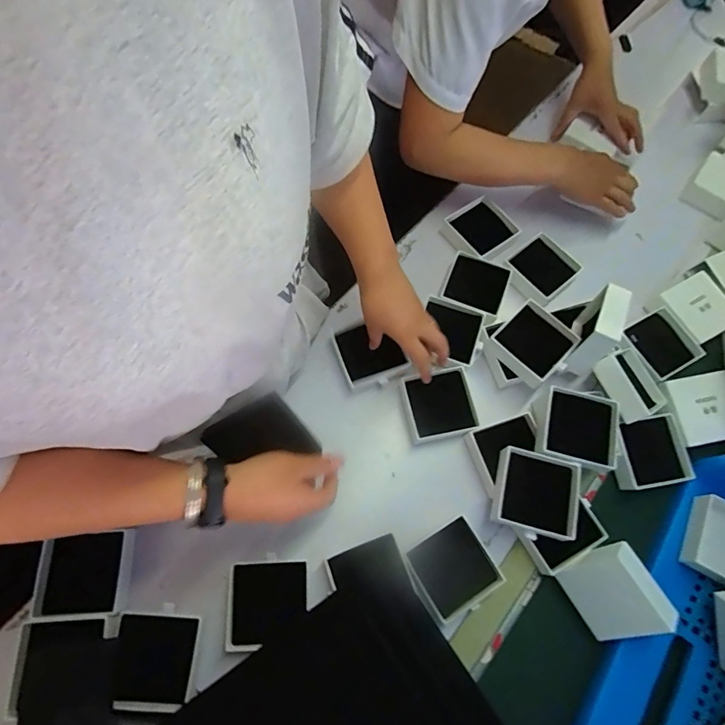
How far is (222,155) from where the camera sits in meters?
0.230

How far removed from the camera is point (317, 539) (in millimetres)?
504

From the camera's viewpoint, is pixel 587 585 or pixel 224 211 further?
pixel 587 585

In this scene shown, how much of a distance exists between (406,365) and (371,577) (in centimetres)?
26.6

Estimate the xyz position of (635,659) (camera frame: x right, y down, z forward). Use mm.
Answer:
(317, 346, 478)

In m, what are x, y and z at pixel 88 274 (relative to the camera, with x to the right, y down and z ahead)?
(-0.130, -0.041, 0.204)

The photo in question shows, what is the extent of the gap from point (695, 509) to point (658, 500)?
0.040 m

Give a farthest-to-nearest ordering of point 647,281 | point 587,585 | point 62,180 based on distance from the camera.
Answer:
point 647,281 > point 587,585 > point 62,180

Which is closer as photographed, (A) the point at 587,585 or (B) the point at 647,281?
(A) the point at 587,585

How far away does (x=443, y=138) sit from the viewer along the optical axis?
1.877 ft

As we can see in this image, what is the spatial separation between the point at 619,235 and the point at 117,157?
2.681ft

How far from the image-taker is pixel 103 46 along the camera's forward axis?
0.179 metres

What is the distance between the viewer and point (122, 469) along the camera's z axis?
13.40 inches

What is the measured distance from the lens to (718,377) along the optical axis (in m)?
0.606

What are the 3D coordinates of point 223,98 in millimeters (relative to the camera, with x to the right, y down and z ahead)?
(-71, -133, 222)

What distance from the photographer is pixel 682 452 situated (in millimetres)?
576

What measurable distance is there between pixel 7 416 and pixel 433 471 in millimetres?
454

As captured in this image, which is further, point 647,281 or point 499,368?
point 647,281

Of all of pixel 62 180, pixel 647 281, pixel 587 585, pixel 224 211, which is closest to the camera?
pixel 62 180

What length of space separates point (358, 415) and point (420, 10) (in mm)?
489

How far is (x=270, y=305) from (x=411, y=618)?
1.253ft

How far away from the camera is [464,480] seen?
21.59 inches

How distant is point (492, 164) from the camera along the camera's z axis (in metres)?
0.605
